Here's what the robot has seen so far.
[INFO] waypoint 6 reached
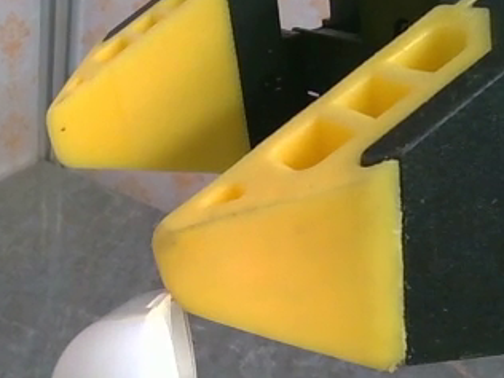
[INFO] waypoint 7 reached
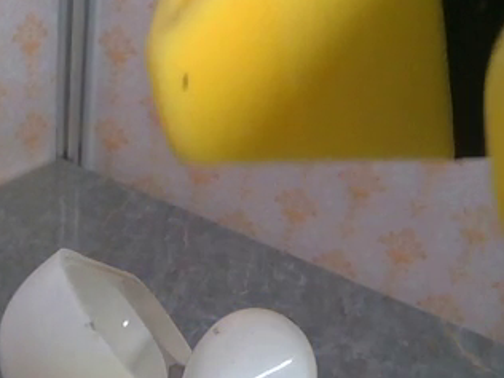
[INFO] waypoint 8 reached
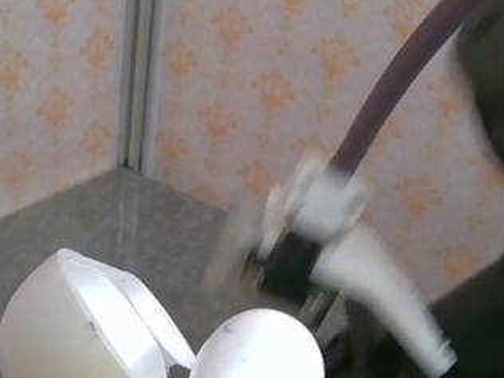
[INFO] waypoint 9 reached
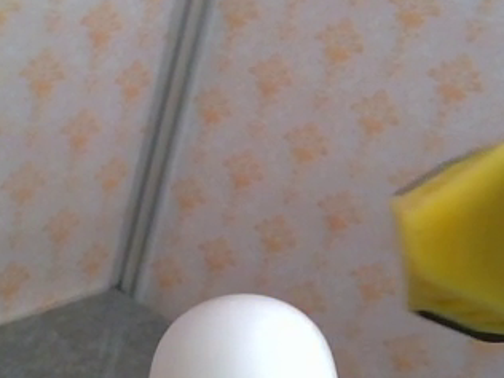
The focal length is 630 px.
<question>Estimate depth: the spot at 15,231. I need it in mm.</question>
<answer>721 mm</answer>
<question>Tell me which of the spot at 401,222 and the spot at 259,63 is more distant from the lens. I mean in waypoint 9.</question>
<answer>the spot at 259,63</answer>
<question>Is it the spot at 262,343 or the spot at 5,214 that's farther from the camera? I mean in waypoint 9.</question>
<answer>the spot at 5,214</answer>
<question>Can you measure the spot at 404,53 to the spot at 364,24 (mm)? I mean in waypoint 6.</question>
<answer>67 mm</answer>
